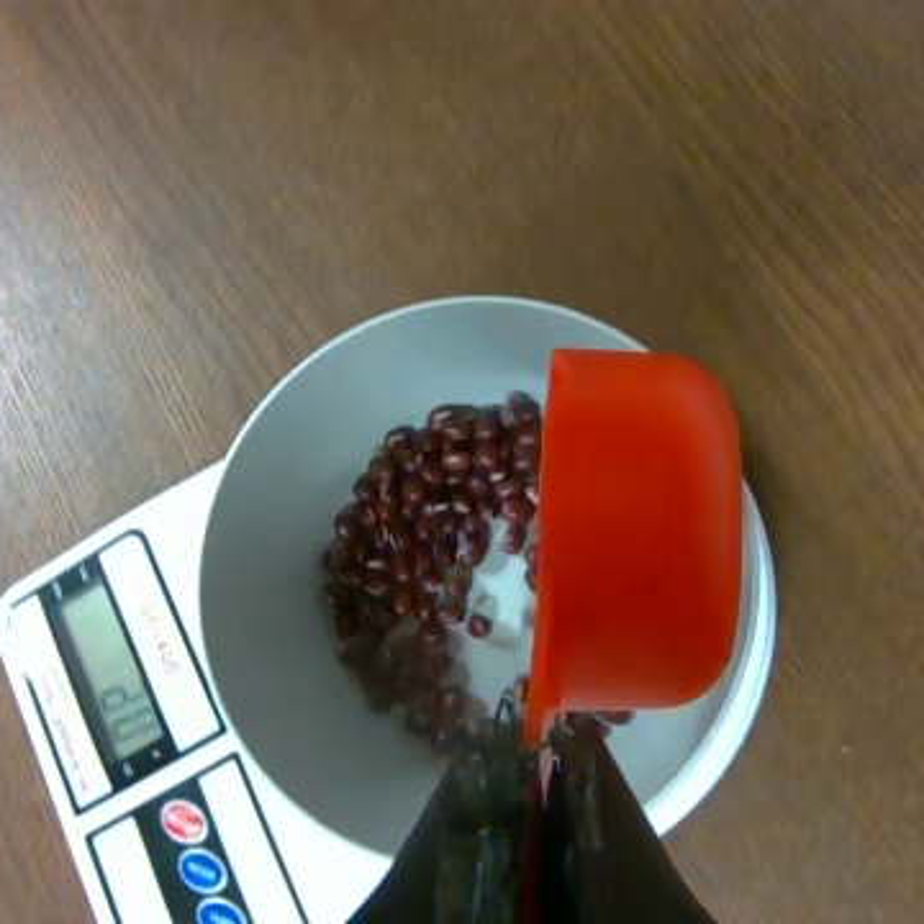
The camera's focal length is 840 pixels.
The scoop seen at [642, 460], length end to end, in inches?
My estimate is 2.0 in.
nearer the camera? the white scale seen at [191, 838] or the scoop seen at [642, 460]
The scoop.
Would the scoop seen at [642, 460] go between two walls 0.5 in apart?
No.
